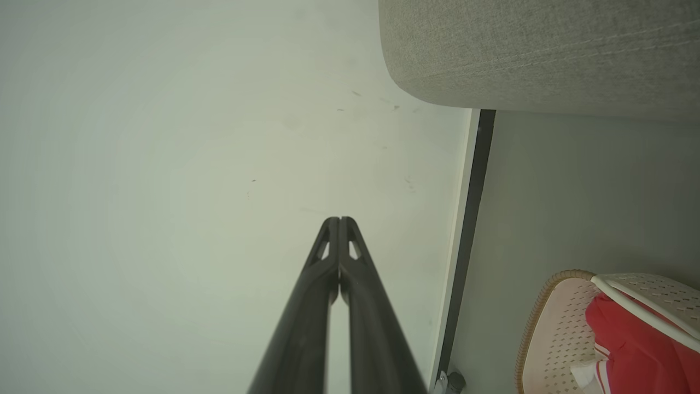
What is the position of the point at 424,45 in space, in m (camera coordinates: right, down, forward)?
(0.080, -0.186, 0.274)

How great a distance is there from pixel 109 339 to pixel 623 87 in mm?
1138

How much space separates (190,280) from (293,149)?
461 millimetres

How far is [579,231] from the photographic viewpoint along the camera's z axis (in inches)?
18.35

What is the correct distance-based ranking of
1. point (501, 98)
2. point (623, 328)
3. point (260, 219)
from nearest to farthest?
point (501, 98) → point (623, 328) → point (260, 219)

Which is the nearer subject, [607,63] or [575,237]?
[607,63]

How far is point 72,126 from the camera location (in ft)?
1.69

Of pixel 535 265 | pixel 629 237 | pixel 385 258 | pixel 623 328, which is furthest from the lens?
pixel 385 258

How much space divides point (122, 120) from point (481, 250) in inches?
36.36

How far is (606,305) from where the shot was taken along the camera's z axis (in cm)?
33.9

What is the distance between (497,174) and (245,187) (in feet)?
2.05

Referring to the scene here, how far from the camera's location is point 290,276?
0.76 meters

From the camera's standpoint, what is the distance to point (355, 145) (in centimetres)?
62.6

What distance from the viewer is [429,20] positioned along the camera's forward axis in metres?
0.25

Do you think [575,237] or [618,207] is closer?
[618,207]

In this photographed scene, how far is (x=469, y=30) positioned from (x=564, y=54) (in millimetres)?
82

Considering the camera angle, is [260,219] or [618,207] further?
[260,219]

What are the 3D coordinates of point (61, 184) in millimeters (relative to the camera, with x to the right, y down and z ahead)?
(-639, -79, 555)

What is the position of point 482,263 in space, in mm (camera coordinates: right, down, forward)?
(381, 124, 746)

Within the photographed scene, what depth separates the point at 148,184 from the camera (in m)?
0.59

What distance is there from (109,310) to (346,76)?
876 mm

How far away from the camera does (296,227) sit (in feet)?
2.29

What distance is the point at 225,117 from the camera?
562 millimetres
